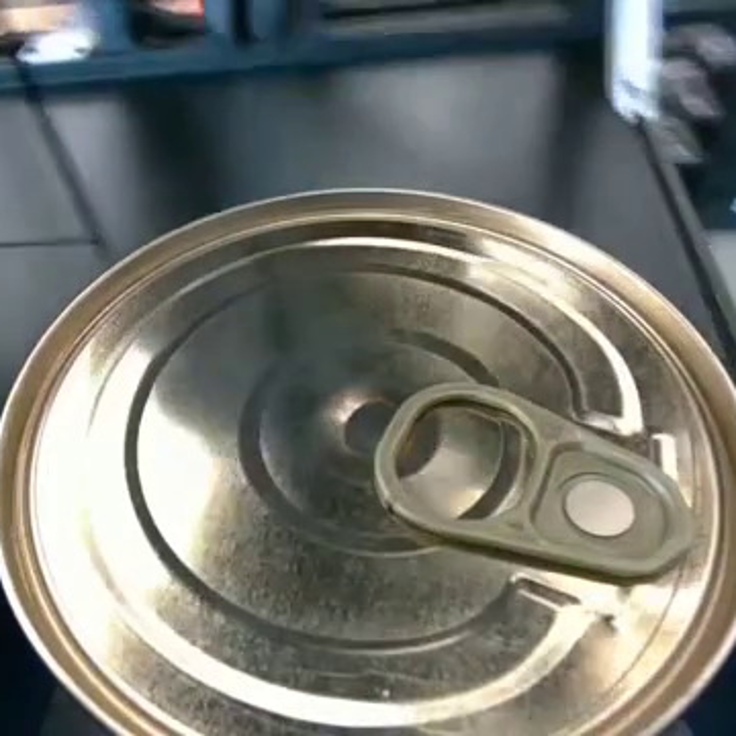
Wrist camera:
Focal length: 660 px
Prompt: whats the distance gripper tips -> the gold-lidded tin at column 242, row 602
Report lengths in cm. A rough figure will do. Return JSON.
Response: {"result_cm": 4}

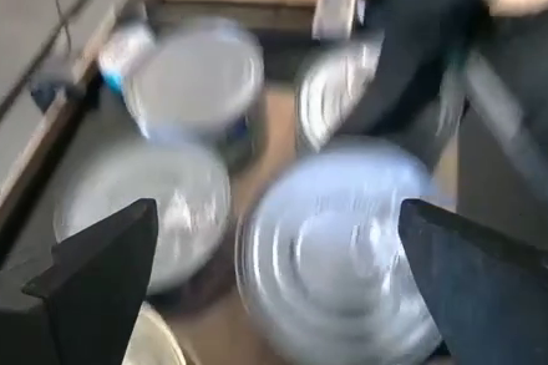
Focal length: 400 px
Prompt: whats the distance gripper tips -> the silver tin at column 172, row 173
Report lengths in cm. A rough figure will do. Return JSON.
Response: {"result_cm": 11}

